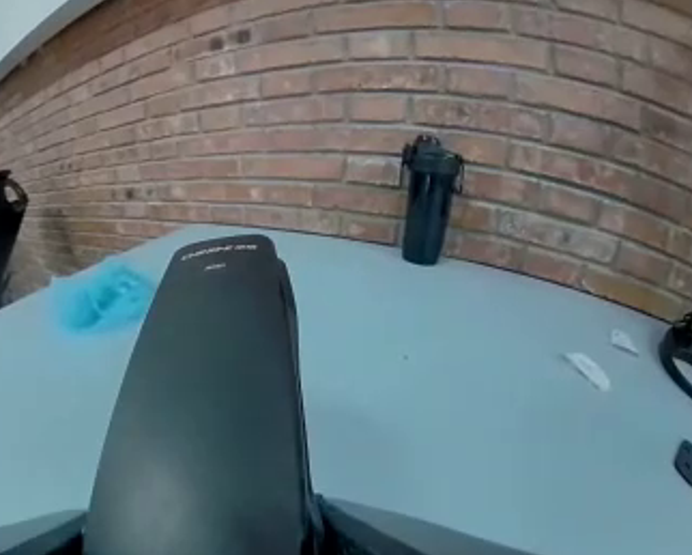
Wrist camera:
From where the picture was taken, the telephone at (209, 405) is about 84 millimeters away.
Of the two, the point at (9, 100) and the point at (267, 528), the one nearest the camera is the point at (267, 528).
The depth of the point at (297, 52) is 631 millimeters.
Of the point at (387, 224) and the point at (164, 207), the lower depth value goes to the point at (387, 224).
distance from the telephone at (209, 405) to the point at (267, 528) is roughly 39 millimeters
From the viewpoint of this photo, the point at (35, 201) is 1044 millimeters away.
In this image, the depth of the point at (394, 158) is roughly 665 millimeters.
